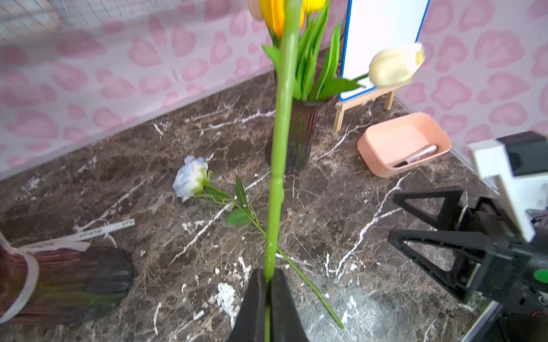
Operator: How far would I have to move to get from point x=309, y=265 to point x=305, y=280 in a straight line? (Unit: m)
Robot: 0.027
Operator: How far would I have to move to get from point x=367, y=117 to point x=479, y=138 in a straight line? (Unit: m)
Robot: 0.316
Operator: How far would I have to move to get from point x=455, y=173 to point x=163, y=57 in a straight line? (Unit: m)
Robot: 0.746
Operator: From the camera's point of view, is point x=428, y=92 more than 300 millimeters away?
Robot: Yes.
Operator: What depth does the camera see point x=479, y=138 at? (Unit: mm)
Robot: 529
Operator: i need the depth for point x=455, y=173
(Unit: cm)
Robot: 47.7
